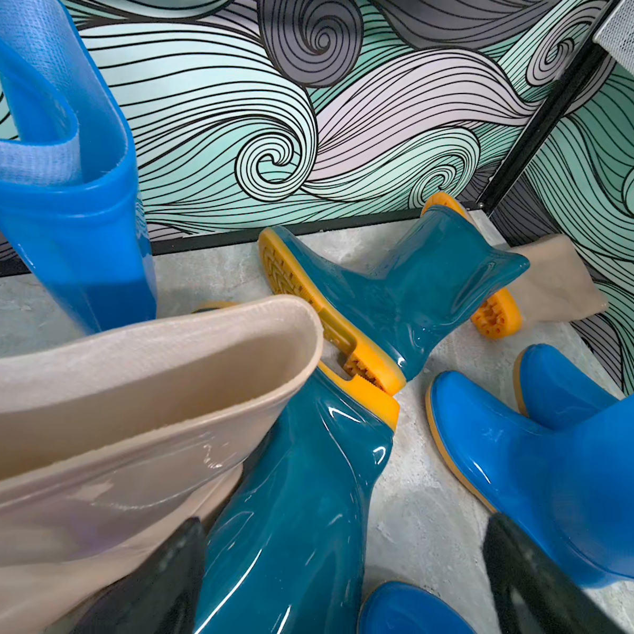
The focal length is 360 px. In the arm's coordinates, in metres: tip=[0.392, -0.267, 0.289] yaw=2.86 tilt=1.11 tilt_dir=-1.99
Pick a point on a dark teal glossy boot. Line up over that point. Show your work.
Dark teal glossy boot: at (287, 538)
Spot straight below the gripper: (271, 569)
Error right in the picture ≈ 0.010 m
Error up in the picture ≈ 0.020 m
Picture right, in the arm's axes = (cos(yaw), sin(yaw)) = (cos(2.86), sin(2.86)) = (-0.961, 0.278)
Picture up, in the arm's axes = (-sin(yaw), cos(yaw)) = (-0.278, -0.961)
Move = error right × picture right + error up × picture up = 0.010 × (-0.961, 0.278) + 0.020 × (-0.278, -0.961) = (-0.015, -0.016) m
Goal = tip + move = (0.392, -0.267) + (-0.015, -0.016) = (0.377, -0.283) m
Length of the move = √((-0.015)² + (-0.016)²) = 0.022 m
Already lined up (within 0.02 m)? 0.022 ≥ 0.02, so no
